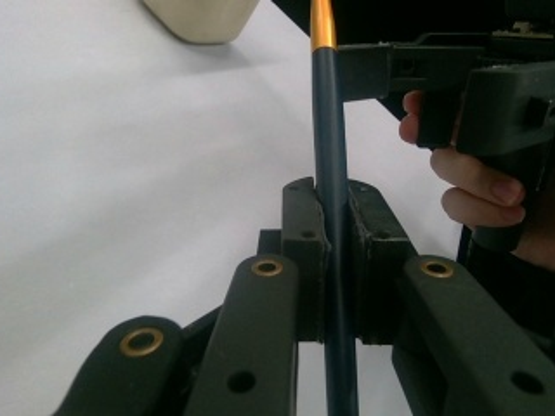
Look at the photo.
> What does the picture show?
Black gripper jaws hold a thin dark rod with a gold-coloured section over a white surface, while a hand grips a black device on the right.
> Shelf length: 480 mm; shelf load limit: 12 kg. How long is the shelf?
480 mm
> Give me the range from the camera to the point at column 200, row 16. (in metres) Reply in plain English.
0.289 meters.
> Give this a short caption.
Gripper holding a slim dark rod
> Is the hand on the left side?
No, the hand is on the right side.
